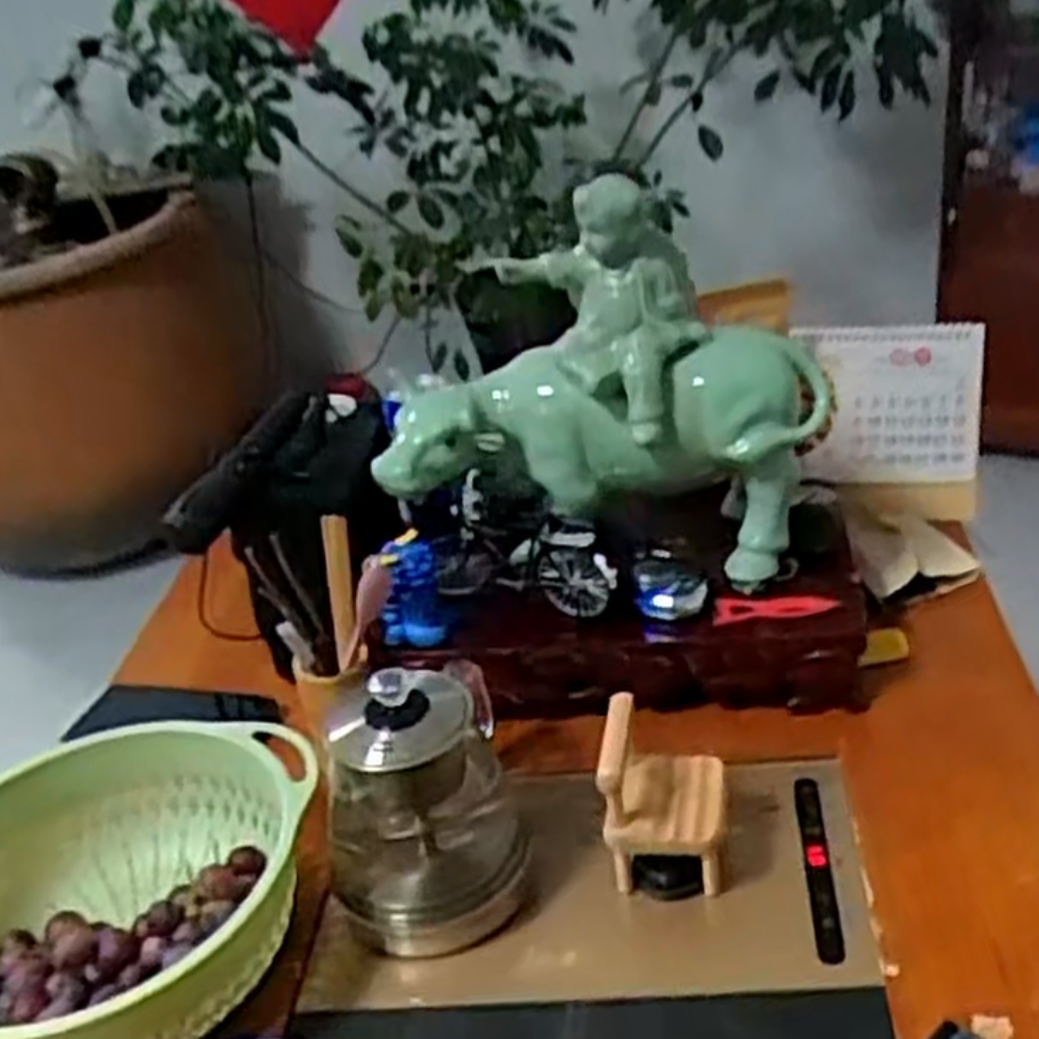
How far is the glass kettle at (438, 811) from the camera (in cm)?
75.2
